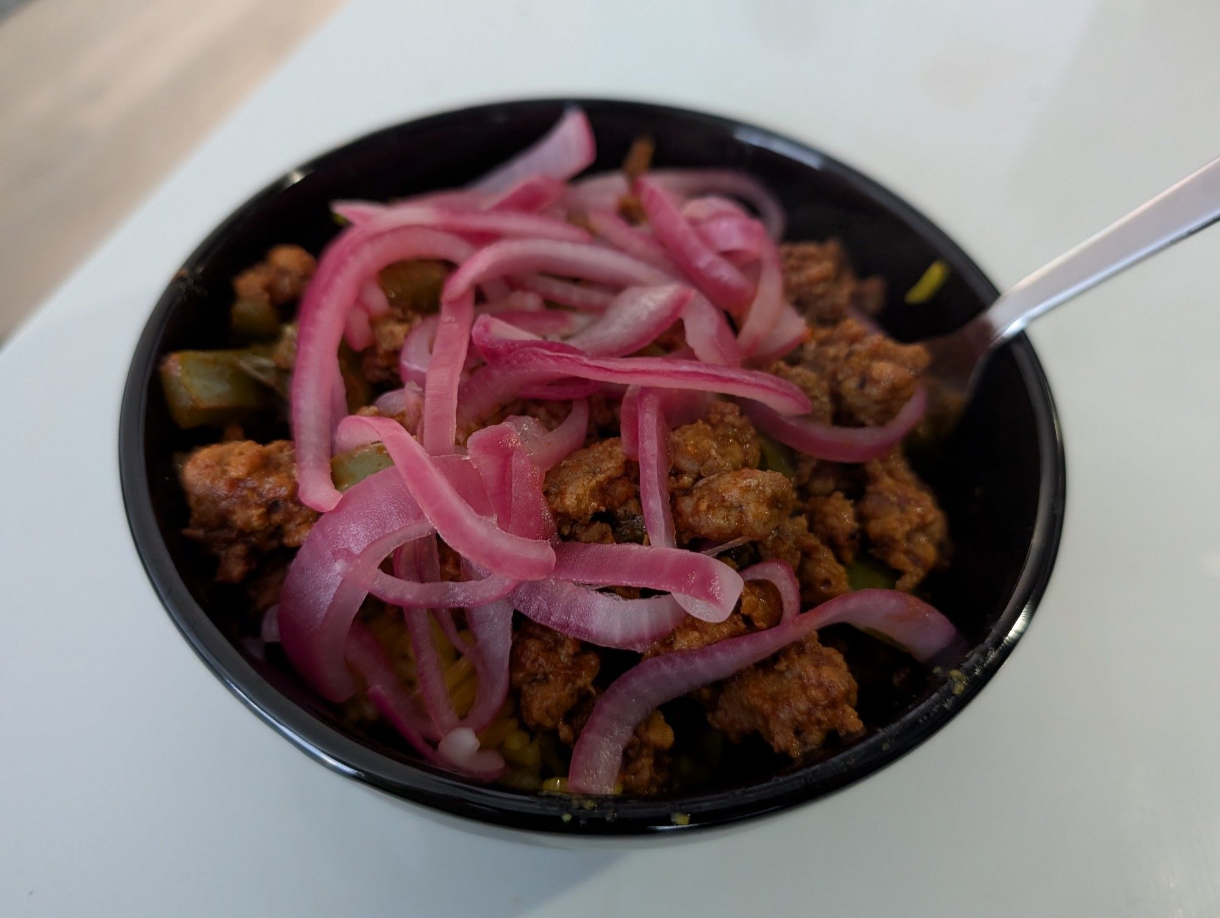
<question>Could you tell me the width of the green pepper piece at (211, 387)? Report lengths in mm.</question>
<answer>12 millimetres.</answer>
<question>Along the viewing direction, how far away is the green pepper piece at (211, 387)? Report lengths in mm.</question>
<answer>172 millimetres.</answer>
